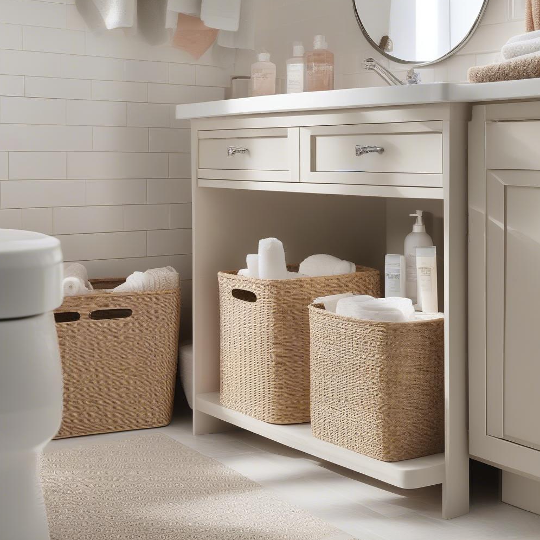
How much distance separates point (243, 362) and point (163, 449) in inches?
12.9

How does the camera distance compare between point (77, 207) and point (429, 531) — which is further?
point (77, 207)

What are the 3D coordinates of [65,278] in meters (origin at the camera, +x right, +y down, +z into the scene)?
(-0.59, 0.02, 2.25)

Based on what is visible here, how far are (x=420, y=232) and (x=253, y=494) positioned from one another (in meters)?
0.74

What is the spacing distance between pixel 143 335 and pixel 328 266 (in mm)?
605

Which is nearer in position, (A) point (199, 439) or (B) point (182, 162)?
(A) point (199, 439)

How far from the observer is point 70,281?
222 cm

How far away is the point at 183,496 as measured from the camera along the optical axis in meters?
1.77

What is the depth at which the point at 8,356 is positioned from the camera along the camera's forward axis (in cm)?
106

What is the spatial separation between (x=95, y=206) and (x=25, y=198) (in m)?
0.23

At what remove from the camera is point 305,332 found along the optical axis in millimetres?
2000

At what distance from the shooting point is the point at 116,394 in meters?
2.30

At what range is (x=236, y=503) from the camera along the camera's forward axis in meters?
1.72

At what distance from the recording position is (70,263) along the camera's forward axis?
240cm

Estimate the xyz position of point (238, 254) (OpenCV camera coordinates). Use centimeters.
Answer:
(-9, -5, 232)

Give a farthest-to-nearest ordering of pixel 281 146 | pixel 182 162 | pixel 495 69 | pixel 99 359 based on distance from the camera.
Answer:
pixel 182 162 → pixel 99 359 → pixel 281 146 → pixel 495 69

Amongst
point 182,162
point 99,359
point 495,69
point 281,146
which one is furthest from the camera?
point 182,162

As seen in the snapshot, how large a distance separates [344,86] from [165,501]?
1.44 meters

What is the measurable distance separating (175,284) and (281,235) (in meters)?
0.36

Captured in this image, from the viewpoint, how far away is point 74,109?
2.47 m

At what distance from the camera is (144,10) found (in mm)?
2565

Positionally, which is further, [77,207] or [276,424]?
[77,207]

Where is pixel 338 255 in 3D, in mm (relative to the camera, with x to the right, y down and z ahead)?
(216, -46, 2483)
